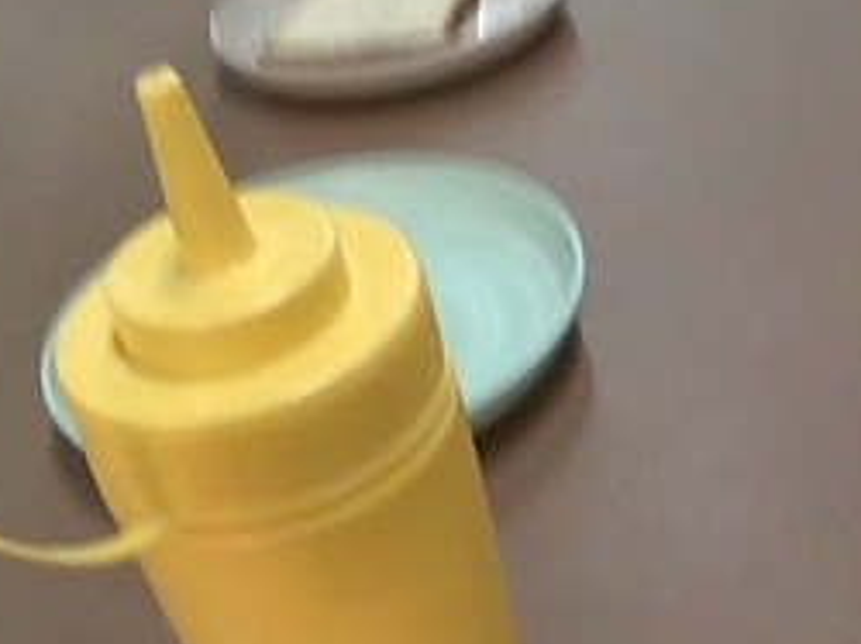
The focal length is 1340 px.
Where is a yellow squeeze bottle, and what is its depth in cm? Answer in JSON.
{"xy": [249, 363], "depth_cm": 19.5}
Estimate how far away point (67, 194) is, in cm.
63.7
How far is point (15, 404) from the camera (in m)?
0.503
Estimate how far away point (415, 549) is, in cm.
22.2
